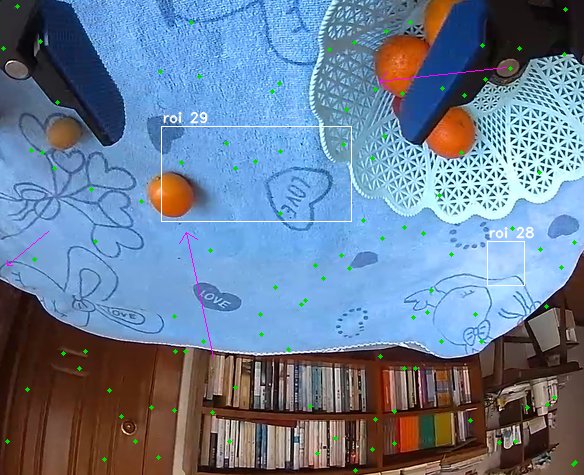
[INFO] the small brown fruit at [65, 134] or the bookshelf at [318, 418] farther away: the bookshelf
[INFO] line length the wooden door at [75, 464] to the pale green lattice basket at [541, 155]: 1664mm
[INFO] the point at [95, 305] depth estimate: 519mm
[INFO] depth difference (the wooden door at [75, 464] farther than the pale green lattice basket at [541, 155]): 778mm
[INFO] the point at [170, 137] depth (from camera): 252mm
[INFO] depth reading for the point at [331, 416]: 1340mm
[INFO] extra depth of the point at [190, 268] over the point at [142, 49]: 219mm
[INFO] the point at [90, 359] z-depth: 1254mm
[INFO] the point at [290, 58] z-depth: 199mm
